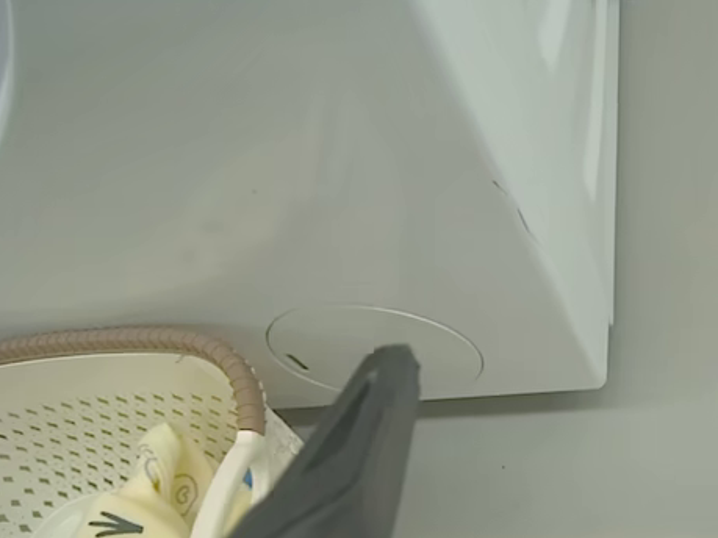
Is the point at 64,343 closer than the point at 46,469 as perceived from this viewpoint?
Yes

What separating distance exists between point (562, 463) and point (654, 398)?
6.3 centimetres

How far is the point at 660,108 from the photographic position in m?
0.514

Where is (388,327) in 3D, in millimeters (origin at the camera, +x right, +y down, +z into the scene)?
(15, 28, 372)

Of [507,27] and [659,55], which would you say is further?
[659,55]

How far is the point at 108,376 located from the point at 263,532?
0.385 m

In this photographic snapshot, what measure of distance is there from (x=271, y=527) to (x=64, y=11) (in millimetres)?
200

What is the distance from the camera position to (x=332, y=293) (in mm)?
356

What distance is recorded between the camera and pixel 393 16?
212 millimetres

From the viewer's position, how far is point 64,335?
0.436 m

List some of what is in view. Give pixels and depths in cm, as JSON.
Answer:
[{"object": "washing machine", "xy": [279, 14], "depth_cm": 22.2}]

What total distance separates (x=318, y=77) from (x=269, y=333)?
0.621ft

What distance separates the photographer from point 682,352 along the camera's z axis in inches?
16.02

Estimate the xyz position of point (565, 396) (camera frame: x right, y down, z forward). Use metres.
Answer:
(0.117, 0.074, 0.430)

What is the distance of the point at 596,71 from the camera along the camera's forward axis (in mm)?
450

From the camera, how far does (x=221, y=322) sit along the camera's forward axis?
1.322ft

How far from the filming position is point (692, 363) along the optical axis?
401mm

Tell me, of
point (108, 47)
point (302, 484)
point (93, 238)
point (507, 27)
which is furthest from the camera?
point (93, 238)
